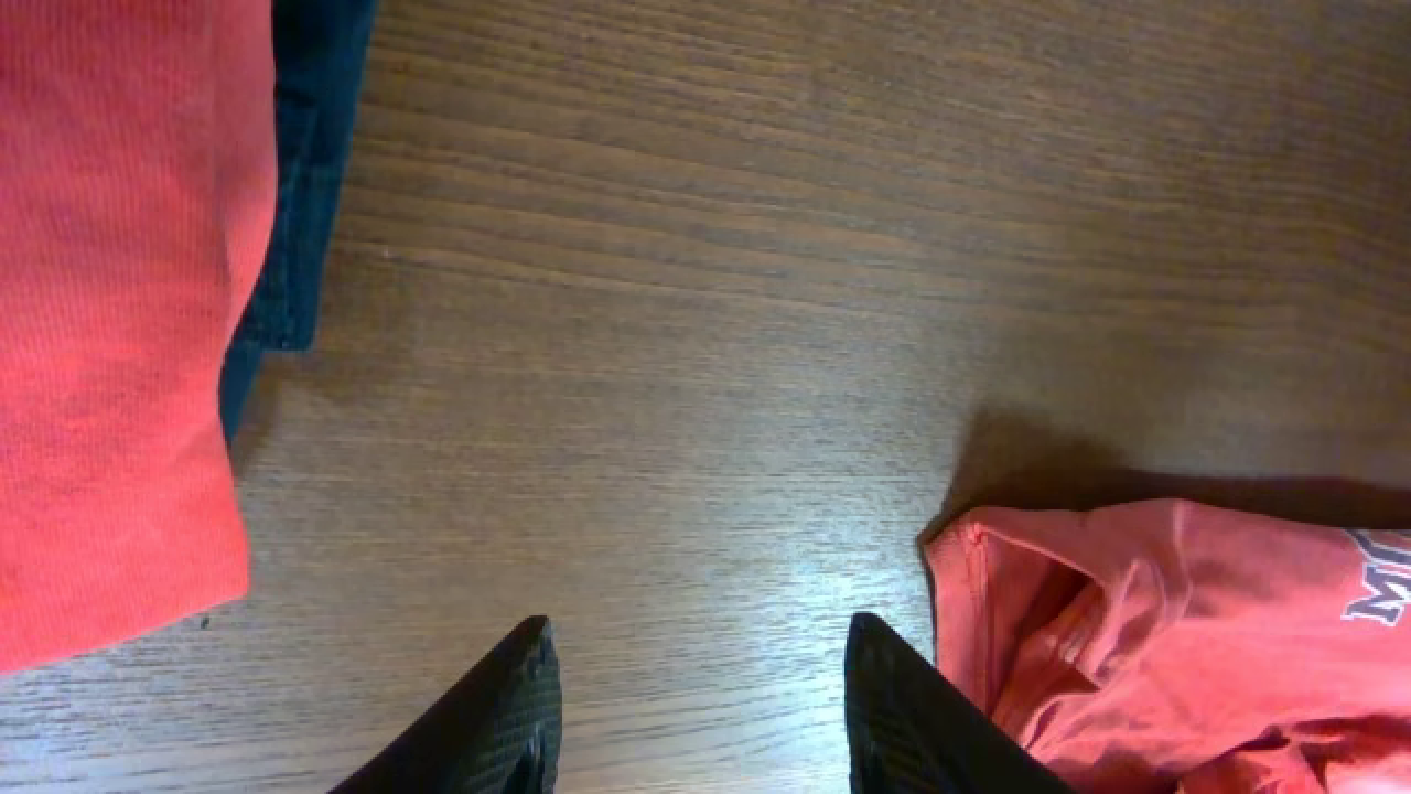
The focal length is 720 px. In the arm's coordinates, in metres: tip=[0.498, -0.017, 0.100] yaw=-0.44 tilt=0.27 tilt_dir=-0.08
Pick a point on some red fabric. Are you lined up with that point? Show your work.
Red fabric: at (135, 76)
Where the gripper would land: (604, 383)
Gap right in the picture ≈ -0.061 m
Gap up in the picture ≈ 0.071 m
Picture right, in the arm's axes = (cos(yaw), sin(yaw)) = (cos(-0.44), sin(-0.44)) = (0.905, -0.426)
Picture up, in the arm's axes = (-sin(yaw), cos(yaw)) = (0.426, 0.905)
Move = gap right * picture right + gap up * picture up = -0.061 * (0.905, -0.426) + 0.071 * (0.426, 0.905) = (-0.025, 0.090) m
Goal = tip + move = (0.498, -0.017) + (-0.025, 0.090) = (0.473, 0.073) m
Distance to move = sqrt((-0.025)^2 + 0.090^2) = 0.093 m
Lined up (within 0.02 m)? 0.093 >= 0.02, so no
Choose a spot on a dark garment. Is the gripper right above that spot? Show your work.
Dark garment: at (325, 43)
Where the gripper would land: (604, 383)
Gap right in the picture ≈ -0.051 m
Gap up in the picture ≈ 0.080 m
Picture right, in the arm's axes = (cos(yaw), sin(yaw)) = (cos(-0.44), sin(-0.44)) = (0.905, -0.426)
Picture up, in the arm's axes = (-sin(yaw), cos(yaw)) = (0.426, 0.905)
Move = gap right * picture right + gap up * picture up = -0.051 * (0.905, -0.426) + 0.080 * (0.426, 0.905) = (-0.012, 0.094) m
Goal = tip + move = (0.498, -0.017) + (-0.012, 0.094) = (0.486, 0.077) m
Distance to move = sqrt((-0.012)^2 + 0.094^2) = 0.095 m
Lined up (within 0.02 m)? 0.095 >= 0.02, so no
